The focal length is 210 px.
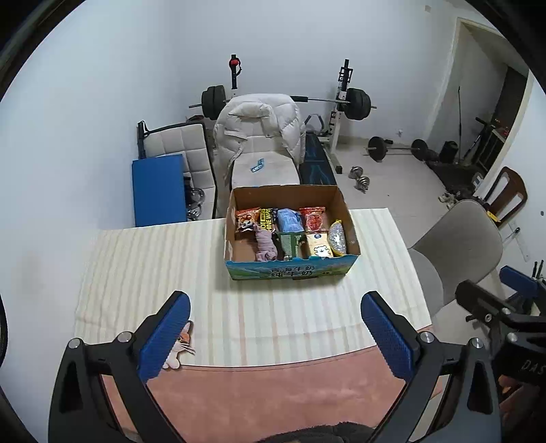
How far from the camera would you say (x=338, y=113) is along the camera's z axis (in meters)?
1.694

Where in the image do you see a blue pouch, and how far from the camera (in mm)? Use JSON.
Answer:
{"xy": [289, 220], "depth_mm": 622}

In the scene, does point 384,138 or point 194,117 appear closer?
point 194,117

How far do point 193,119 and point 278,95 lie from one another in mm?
925

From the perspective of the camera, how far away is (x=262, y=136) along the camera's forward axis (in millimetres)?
1316

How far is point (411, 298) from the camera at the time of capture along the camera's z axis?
1.679 ft

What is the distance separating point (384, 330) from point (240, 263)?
41.3 centimetres

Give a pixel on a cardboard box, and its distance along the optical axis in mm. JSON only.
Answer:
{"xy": [290, 269], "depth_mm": 506}

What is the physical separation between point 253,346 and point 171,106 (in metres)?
1.632

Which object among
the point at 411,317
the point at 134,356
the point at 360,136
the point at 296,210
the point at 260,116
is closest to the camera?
the point at 134,356

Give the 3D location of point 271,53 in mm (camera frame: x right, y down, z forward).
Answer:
(-28, -1583, 1383)

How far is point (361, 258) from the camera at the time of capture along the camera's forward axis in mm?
597

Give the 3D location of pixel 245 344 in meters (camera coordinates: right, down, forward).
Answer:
(-0.070, 0.280, 0.454)

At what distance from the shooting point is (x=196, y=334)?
0.463 metres

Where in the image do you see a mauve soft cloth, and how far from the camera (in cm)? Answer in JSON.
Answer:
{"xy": [266, 244], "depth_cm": 56.4}

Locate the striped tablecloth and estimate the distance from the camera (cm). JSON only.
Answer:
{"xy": [153, 272], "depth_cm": 55.6}

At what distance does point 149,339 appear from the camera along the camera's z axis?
0.219 ft

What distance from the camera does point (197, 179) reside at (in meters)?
1.140

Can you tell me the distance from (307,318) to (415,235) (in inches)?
59.69

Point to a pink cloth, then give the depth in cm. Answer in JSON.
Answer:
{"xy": [273, 391], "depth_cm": 38.4}

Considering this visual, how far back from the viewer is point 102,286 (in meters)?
0.507

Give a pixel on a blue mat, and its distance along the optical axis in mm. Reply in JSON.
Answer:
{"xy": [158, 187], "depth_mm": 940}

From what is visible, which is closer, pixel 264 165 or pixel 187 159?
pixel 187 159
